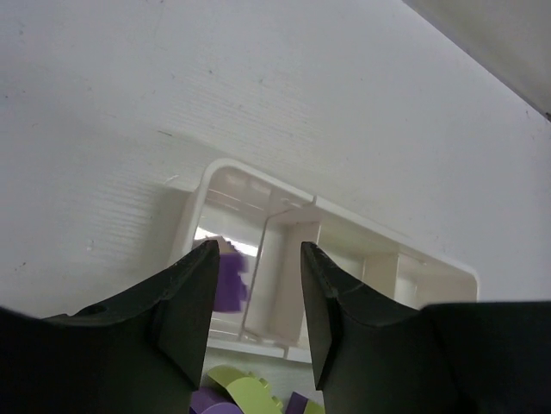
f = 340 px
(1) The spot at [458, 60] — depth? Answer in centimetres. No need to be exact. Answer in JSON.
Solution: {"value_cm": 47}
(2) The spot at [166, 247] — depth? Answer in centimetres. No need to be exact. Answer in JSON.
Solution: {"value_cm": 22}
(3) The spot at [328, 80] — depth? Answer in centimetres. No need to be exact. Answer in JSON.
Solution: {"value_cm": 33}
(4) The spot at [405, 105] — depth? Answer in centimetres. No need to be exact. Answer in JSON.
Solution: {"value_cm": 39}
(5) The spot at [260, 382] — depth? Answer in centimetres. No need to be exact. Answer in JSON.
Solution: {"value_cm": 21}
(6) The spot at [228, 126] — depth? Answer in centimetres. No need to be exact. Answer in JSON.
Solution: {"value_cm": 26}
